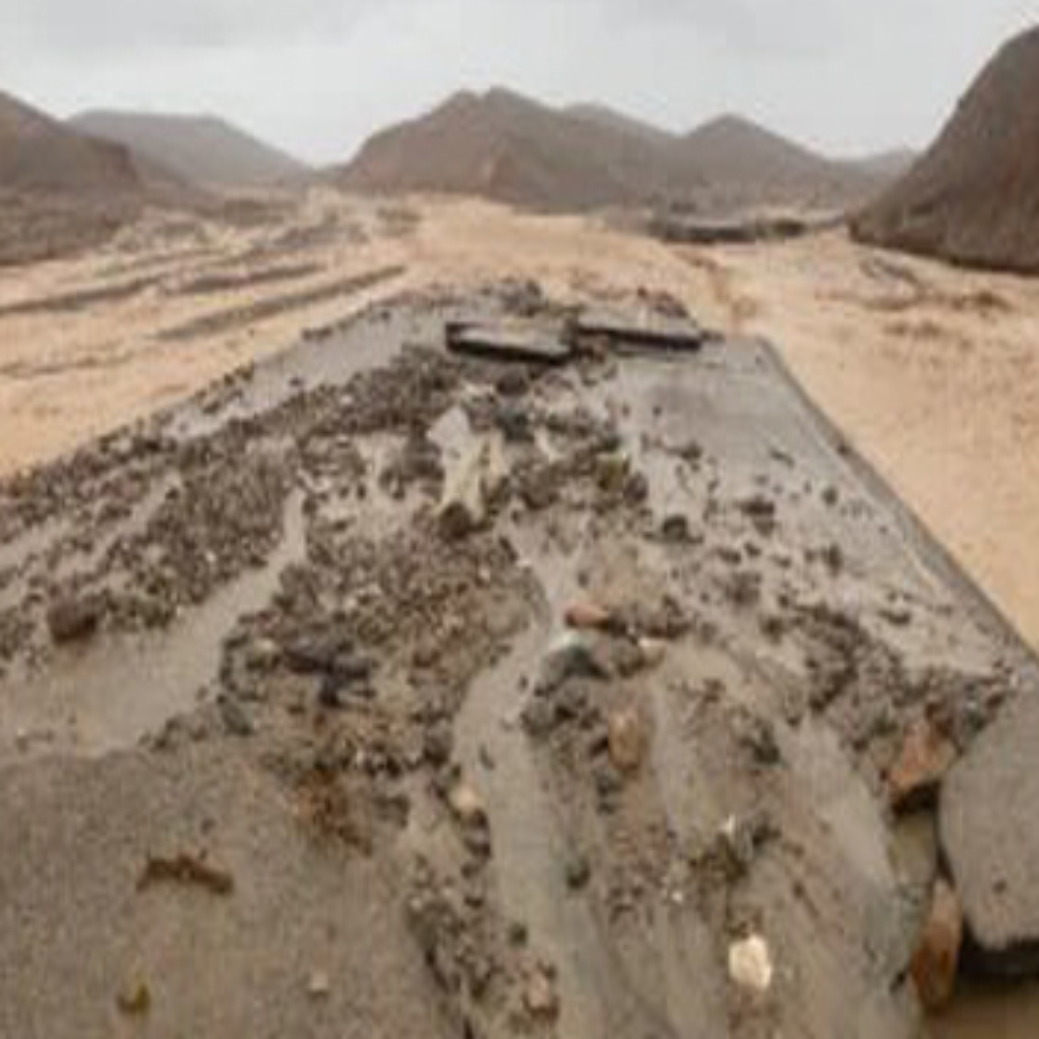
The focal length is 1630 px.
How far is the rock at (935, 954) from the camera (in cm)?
440.6
